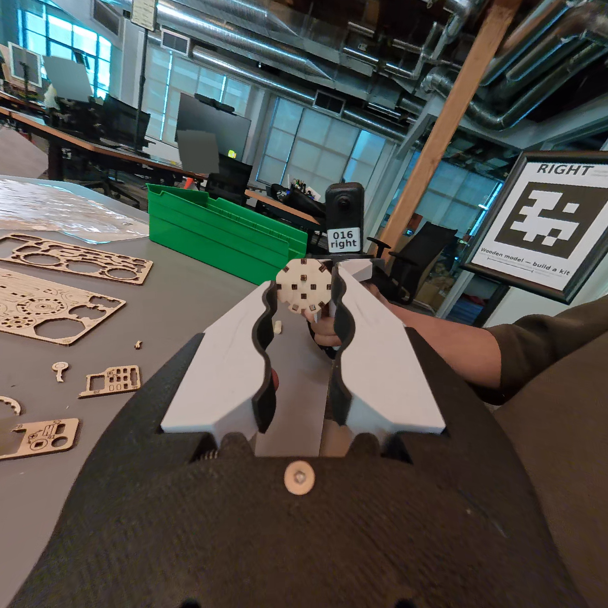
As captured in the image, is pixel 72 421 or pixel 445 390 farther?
pixel 72 421

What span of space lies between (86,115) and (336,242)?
2597 millimetres

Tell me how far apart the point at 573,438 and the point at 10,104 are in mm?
5269

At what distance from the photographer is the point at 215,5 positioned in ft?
12.278

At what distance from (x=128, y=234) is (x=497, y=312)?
10.110 ft

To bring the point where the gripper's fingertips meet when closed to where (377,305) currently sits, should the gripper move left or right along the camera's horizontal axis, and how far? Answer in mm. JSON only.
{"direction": "right", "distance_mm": 31}

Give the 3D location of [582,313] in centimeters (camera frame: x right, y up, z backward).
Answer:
(35.1, -1.2, -32.2)

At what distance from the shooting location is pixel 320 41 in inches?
143.69

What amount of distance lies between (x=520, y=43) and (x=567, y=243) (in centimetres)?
250.8

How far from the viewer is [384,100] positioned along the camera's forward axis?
14.069ft

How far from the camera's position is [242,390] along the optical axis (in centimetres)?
7.2

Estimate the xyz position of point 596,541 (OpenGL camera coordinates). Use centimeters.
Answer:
(16.9, -13.7, -14.8)

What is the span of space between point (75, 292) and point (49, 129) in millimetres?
2321

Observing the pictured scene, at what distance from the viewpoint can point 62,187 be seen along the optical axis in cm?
59.8

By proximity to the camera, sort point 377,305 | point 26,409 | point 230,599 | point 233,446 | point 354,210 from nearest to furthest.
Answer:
point 230,599 → point 233,446 → point 377,305 → point 26,409 → point 354,210

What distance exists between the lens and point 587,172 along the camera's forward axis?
0.545 metres

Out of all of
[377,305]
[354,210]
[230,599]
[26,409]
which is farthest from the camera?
[354,210]

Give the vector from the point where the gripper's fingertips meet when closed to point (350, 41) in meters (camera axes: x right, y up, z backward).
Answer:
(0.662, 3.697, -3.460)

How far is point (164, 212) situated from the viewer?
468 mm

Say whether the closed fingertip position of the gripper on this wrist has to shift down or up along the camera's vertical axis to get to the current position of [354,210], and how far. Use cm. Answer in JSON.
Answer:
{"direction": "up", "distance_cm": 9.4}

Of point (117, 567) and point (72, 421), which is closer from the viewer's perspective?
point (117, 567)

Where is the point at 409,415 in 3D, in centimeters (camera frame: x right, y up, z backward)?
(2.7, -2.9, -6.6)

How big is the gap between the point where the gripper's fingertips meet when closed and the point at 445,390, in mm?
98

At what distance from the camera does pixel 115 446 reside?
5.9 centimetres

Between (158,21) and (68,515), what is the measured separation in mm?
7097

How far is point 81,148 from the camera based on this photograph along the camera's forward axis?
1827mm

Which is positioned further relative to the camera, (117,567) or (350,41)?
(350,41)
